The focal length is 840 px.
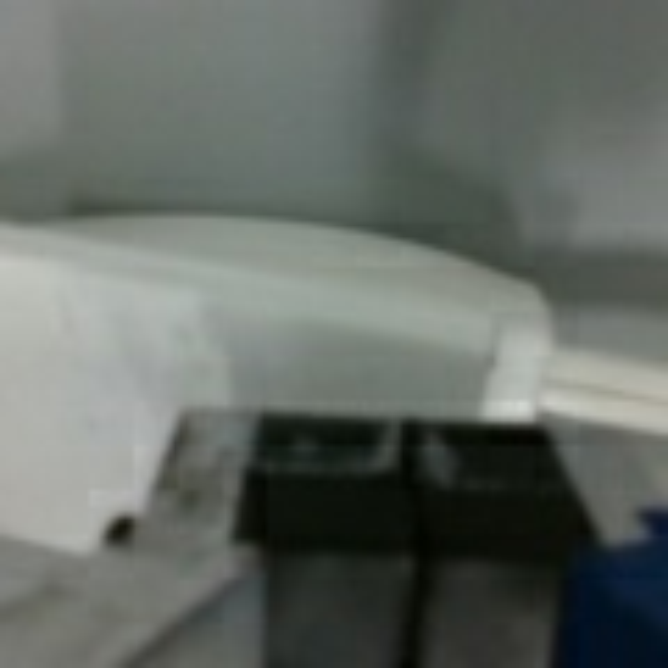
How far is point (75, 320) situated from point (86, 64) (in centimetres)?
2.9

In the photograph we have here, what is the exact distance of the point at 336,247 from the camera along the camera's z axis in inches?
3.01

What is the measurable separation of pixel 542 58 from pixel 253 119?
2.8cm

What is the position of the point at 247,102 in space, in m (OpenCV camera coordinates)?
(-0.011, -0.024, 0.080)

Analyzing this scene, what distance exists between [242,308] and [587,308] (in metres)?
0.041

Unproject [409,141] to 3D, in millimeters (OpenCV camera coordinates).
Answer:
(5, -21, 81)

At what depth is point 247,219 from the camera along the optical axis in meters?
0.083

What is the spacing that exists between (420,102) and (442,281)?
1.9 cm

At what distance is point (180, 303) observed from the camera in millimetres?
62

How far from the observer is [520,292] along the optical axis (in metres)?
0.081

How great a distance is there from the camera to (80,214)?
3.30 inches

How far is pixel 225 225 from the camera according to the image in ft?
0.260

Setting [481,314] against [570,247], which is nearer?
[481,314]

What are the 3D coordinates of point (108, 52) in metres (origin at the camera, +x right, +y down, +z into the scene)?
(-0.023, -0.028, 0.079)

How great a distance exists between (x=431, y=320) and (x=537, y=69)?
1.23 inches

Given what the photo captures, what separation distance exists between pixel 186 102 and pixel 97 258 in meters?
0.023

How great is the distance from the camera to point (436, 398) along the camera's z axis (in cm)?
6.3

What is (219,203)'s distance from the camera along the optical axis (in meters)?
0.083

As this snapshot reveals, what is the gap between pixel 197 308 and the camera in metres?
0.063
